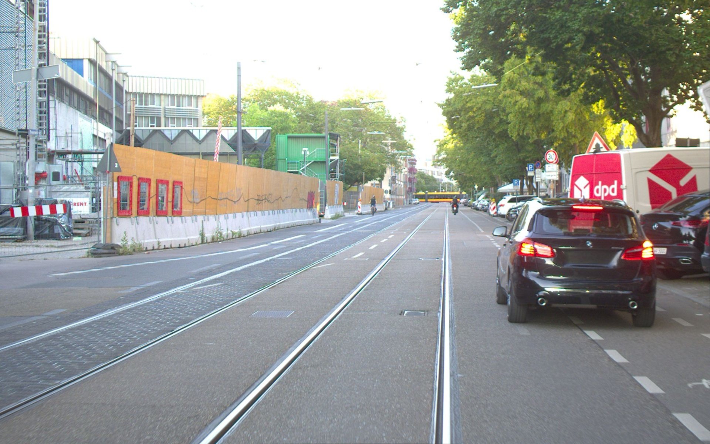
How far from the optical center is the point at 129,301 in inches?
739

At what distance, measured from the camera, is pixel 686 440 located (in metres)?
8.17

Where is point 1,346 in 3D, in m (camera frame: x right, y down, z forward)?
(-3.66, 1.33, 13.21)

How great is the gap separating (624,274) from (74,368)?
6.82m

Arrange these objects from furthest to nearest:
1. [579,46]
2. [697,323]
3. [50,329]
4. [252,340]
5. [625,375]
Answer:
[579,46] > [697,323] > [50,329] > [252,340] > [625,375]

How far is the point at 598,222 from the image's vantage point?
15028 millimetres

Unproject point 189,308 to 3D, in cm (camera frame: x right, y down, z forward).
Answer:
(-224, 124, 1741)

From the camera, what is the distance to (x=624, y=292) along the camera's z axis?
14.9m

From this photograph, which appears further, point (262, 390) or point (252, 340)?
point (252, 340)

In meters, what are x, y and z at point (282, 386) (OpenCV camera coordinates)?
(-0.58, 1.39, 10.49)

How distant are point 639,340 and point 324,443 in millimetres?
6869

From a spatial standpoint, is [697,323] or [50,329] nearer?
[50,329]

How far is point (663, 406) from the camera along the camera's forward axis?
9431 mm

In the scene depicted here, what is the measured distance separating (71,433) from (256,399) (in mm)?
1864

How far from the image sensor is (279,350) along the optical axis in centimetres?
1261

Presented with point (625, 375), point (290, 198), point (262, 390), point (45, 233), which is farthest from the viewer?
point (290, 198)

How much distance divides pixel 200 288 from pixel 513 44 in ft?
59.2

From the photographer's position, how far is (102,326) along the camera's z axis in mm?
15064

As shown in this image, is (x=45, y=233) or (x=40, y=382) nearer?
(x=40, y=382)

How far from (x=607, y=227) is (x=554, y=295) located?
2.22 metres

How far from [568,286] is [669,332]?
1267mm

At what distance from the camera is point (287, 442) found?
7.97 meters

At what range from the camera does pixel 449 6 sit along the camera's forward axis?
31.6 meters
